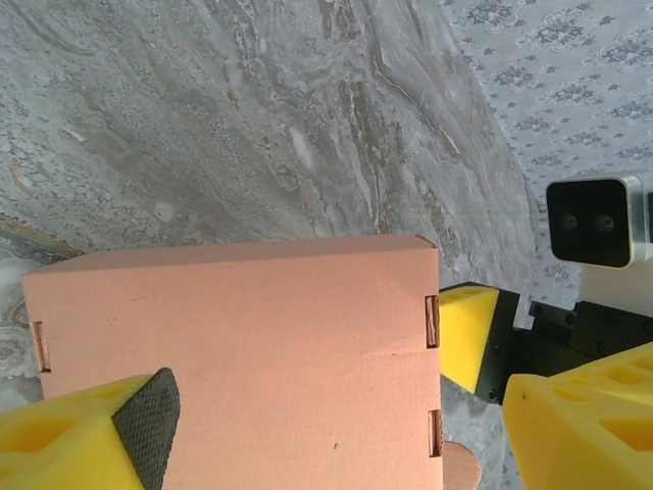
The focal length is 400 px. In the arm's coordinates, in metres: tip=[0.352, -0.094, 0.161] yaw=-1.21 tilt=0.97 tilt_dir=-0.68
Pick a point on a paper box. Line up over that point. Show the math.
Paper box: pixel (298, 346)
Going straight down, the gripper lands at: (165, 341)
Error right in the image ≈ 0.033 m
Error up in the image ≈ -0.003 m
Image right, in the arm's axes = (cos(yaw), sin(yaw)) = (cos(-1.21), sin(-1.21)) = (0.353, -0.936)
Image up, in the arm's axes = (-sin(yaw), cos(yaw)) = (0.936, 0.353)
Move = error right * image right + error up * image up = 0.033 * (0.353, -0.936) + (-0.003) * (0.936, 0.353) = (0.009, -0.032) m
Target = tip + move = (0.352, -0.094) + (0.009, -0.032) = (0.361, -0.126) m
Distance to move = sqrt(0.009^2 + (-0.032)^2) = 0.033 m
Lined up already (within 0.02 m)? 0.033 >= 0.02, so no
